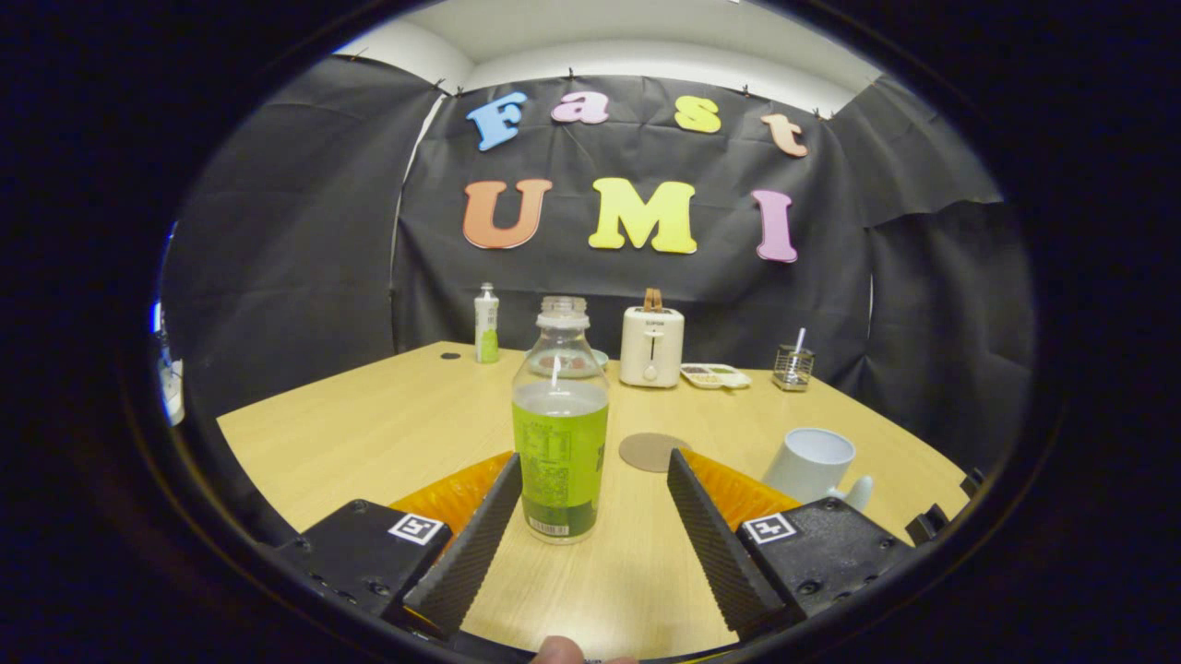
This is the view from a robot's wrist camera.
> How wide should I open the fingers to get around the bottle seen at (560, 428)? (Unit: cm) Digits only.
5.3
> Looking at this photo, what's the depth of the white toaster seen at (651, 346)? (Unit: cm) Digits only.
56.6
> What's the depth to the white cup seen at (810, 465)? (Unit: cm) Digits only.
16.2
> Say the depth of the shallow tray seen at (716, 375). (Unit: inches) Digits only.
24.7
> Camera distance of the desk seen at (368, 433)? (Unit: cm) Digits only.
26.4
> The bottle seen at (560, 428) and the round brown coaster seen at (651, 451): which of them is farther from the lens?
round brown coaster
